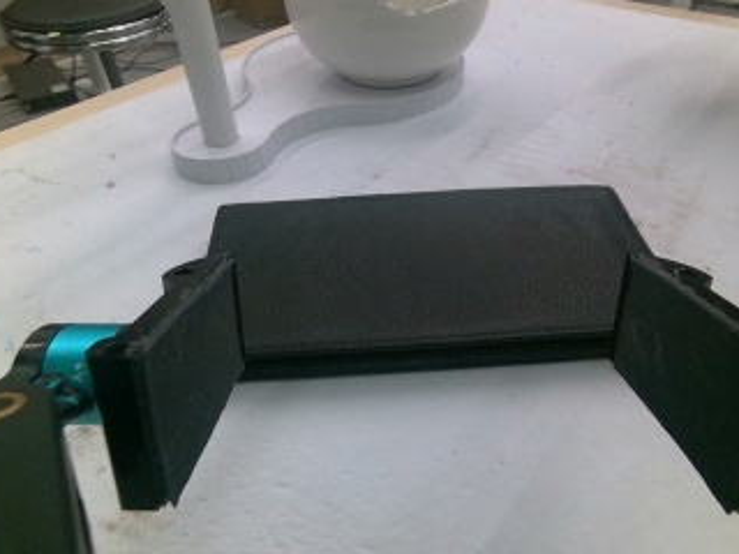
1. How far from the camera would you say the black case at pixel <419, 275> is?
Approx. 7.9 inches
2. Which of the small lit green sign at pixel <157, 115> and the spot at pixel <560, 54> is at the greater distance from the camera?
I can't answer that: there isn't a small lit green sign in the photo.
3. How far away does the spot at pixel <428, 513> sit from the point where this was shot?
Approx. 5.9 inches
